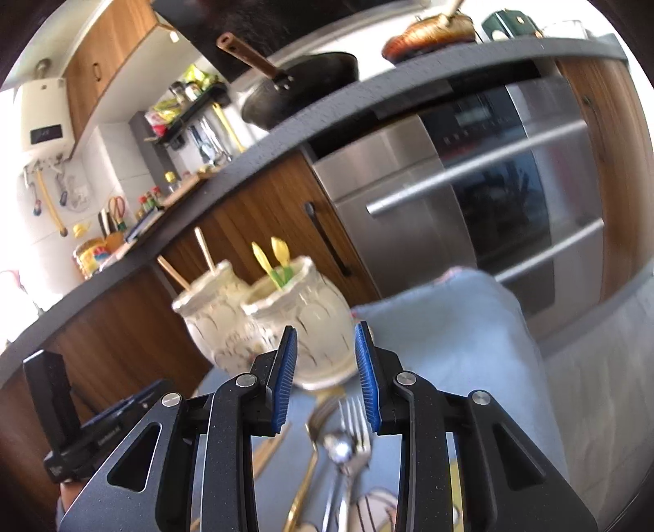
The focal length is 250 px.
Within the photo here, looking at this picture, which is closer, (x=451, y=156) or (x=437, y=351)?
(x=437, y=351)

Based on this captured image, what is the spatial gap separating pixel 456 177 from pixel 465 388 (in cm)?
30.0

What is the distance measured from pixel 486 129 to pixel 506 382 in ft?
1.295

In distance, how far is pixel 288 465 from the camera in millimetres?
169

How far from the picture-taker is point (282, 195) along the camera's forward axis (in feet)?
1.410

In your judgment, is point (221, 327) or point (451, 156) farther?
point (451, 156)

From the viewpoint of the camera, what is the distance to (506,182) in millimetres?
348

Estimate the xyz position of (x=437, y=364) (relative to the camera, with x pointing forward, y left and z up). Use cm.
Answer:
(19.5, -9.6, -8.1)

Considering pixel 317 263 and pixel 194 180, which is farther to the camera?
pixel 317 263

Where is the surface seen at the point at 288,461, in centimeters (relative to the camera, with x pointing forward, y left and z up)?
(17.3, 3.4, -16.8)

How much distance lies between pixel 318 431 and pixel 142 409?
16.4 cm

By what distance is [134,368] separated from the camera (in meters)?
0.394

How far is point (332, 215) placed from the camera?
0.431 metres

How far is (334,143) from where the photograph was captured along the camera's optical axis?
1.332ft

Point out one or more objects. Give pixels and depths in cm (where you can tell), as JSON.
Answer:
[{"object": "shorter", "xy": [311, 323], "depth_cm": 20.3}, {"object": "steel oven", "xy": [491, 192], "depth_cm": 36.4}, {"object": "taller", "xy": [209, 311], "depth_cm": 22.2}, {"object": "loose cutlery", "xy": [348, 442], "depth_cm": 16.5}, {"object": "gold spoon", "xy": [300, 494]}]

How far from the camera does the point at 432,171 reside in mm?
370

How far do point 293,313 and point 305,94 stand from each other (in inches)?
20.92

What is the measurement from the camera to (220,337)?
0.732 feet
